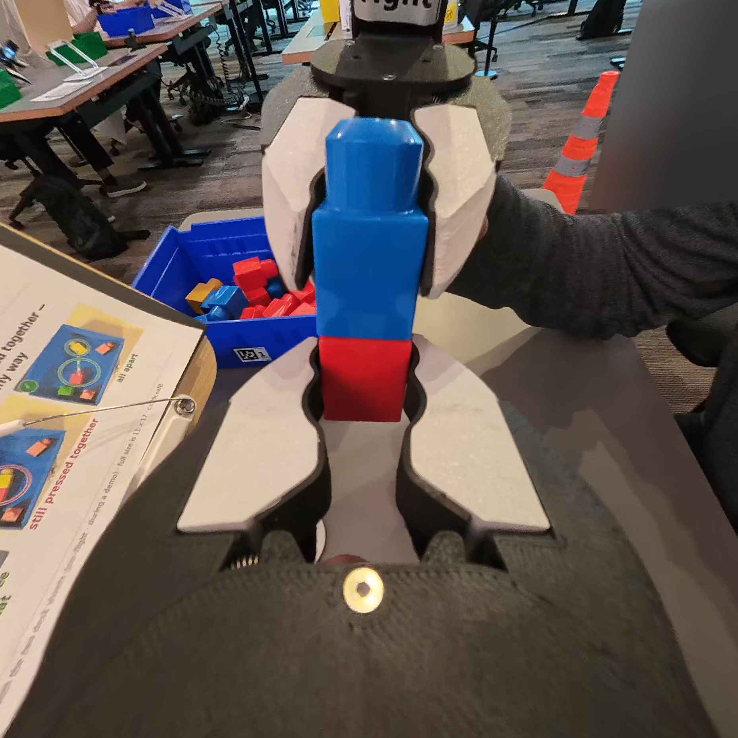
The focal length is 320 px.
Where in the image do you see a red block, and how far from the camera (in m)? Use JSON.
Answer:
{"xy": [364, 378], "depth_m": 0.115}

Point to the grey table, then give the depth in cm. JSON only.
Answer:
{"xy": [562, 399], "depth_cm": 36.9}

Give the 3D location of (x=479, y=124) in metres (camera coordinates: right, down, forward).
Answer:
(0.042, -0.093, 0.121)

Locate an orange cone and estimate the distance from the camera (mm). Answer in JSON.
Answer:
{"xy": [578, 151], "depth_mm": 1160}

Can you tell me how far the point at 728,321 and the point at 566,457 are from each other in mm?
245

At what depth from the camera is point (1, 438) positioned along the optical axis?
0.156 m

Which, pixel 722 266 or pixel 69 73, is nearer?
pixel 722 266

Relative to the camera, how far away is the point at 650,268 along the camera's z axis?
0.321 m

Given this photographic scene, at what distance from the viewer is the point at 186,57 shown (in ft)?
9.396

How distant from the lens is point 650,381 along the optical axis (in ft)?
1.218

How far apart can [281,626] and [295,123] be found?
14.7 cm

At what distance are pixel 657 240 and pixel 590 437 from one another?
0.200 m

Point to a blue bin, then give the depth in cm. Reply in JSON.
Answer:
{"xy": [240, 337], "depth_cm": 37.4}

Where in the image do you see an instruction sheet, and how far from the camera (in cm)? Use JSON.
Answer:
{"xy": [66, 399], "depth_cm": 17.7}

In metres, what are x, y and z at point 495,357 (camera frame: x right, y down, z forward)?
(0.161, -0.015, 0.410)

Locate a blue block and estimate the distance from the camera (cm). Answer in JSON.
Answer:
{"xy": [368, 267], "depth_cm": 9.1}

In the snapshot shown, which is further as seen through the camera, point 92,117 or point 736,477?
point 92,117

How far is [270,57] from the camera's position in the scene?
14.604ft

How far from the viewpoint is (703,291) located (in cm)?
31.1

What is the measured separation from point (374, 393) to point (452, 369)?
0.030 meters

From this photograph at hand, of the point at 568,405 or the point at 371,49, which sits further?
the point at 568,405

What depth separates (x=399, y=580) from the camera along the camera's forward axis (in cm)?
5.0

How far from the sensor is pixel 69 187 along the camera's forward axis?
5.676 ft
